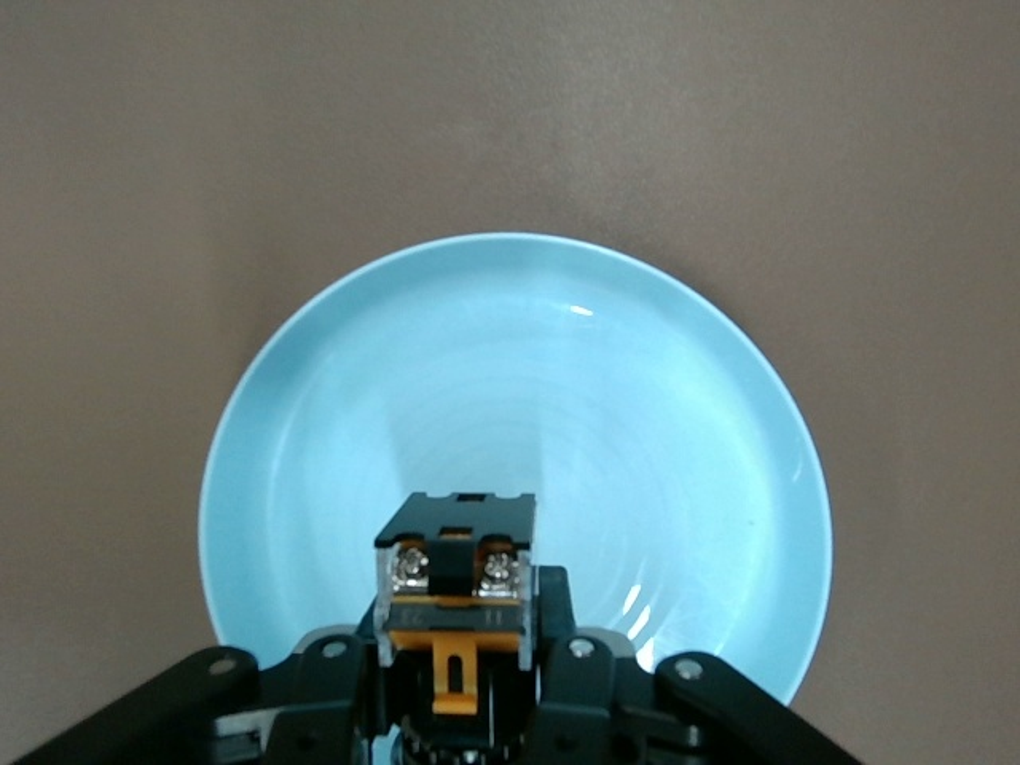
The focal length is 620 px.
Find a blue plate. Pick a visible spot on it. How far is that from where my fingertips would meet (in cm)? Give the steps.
Where the fingertips would meet: at (476, 622), depth ~ 16.4 cm
Blue plate: at (507, 365), depth ~ 18.8 cm
Forward = object depth - fingertip depth = 18.8 - 16.4 = 2.4 cm
Right of the fingertips ~ 0.8 cm
Down from the fingertips ~ -6.9 cm
Straight-line distance = sqrt(forward**2 + right**2 + down**2) = sqrt(2.4**2 + 0.8**2 + (-6.9)**2) = 7.3 cm
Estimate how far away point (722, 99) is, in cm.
18.1
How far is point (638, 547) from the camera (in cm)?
19.0
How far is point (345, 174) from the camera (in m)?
0.190
